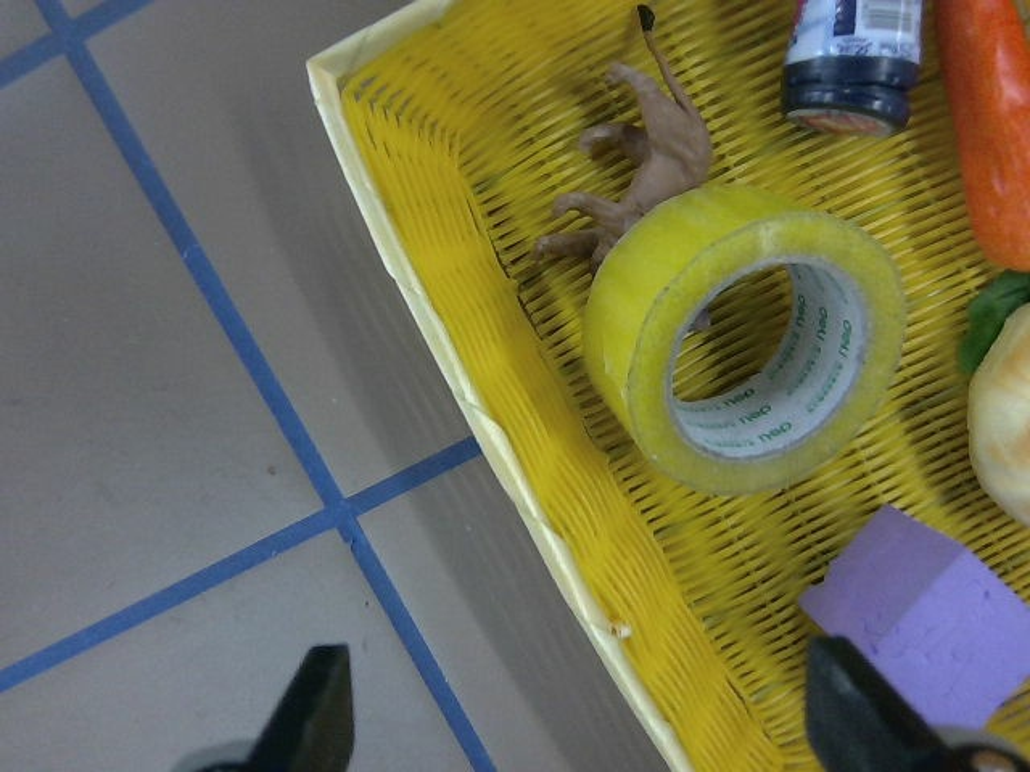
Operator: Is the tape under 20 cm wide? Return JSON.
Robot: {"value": true}
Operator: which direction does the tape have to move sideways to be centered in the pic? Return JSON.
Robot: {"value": "left"}
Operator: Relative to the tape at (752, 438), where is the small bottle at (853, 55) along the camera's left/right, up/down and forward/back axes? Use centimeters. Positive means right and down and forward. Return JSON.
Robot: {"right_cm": 2.9, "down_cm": -14.2, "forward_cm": -2.7}
